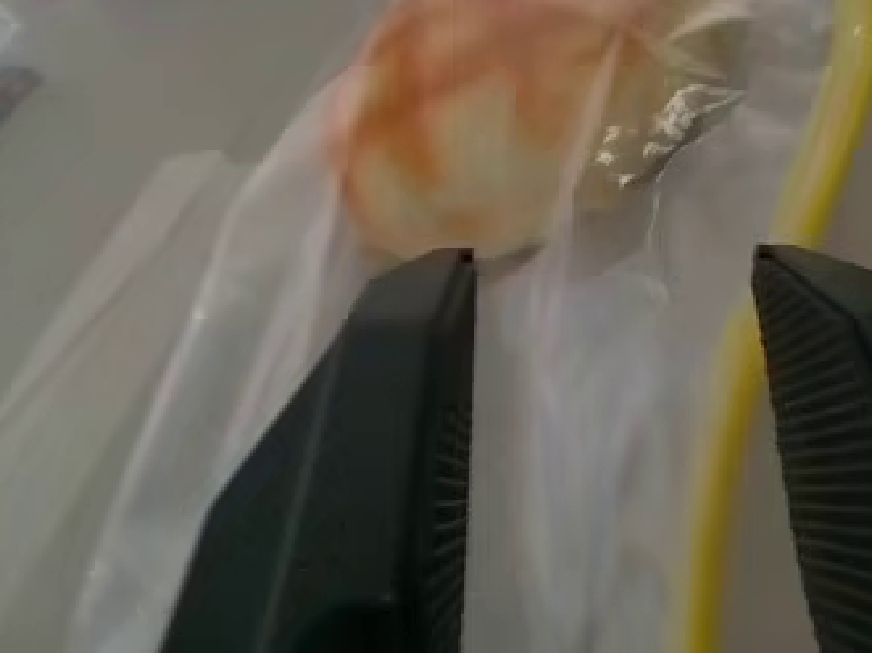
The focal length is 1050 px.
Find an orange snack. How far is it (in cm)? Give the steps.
Position in the image: (501, 106)
Opposite edges: (335, 170), (699, 2)
Apparent size = √((699 − 335)² + (170 − 2)²) = 401 px
Physical size ≈ 8.6 cm
Distance = focal length × physical size / apparent size = 1050 × 8.6 / 401 = 22.5 cm
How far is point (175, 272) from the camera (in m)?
0.282
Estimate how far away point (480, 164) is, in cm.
20.9
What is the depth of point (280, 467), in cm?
6.8
